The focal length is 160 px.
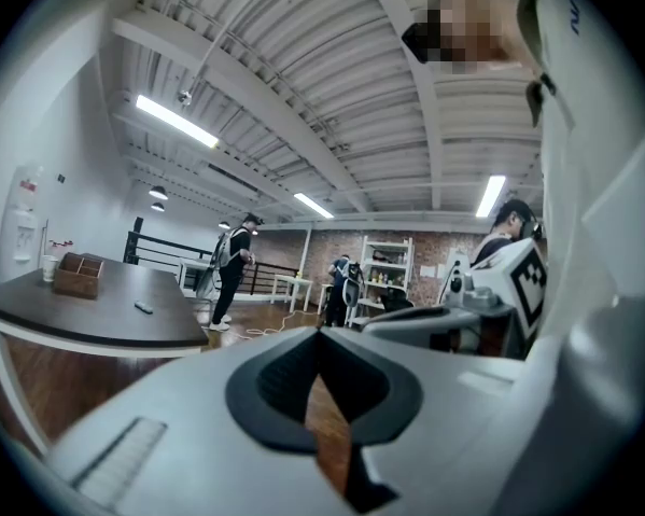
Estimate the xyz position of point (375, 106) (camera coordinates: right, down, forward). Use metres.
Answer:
(0.620, -1.700, 1.369)

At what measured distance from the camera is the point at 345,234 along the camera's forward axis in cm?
451.0

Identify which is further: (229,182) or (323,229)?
(323,229)

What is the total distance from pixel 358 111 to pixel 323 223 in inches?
137.59

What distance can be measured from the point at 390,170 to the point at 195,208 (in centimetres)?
587.9

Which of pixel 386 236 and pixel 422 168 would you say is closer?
pixel 422 168

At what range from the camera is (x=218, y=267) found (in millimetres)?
1750

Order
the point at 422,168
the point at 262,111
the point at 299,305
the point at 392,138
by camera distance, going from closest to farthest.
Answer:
the point at 262,111 → the point at 392,138 → the point at 422,168 → the point at 299,305

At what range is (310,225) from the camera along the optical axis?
5.030 m

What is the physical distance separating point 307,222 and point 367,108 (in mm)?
3853

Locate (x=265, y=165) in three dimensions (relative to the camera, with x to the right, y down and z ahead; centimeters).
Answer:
(-116.6, -192.0, 294.0)

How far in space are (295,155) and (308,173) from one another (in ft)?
1.894

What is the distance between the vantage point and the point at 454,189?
2.356 meters

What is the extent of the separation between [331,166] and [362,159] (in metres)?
0.536

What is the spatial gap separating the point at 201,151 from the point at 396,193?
12.824 ft

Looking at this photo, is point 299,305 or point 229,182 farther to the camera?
point 299,305

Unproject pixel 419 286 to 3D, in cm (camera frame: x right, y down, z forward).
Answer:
(213.3, 62.4, 328.5)

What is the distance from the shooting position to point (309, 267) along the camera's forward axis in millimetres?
4884

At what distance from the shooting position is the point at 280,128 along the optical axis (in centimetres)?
157.4

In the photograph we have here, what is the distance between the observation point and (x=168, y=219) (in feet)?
12.769

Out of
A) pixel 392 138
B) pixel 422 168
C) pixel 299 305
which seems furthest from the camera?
pixel 299 305

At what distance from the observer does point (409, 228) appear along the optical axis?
11.858 feet

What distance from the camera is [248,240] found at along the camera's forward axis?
5.857 ft
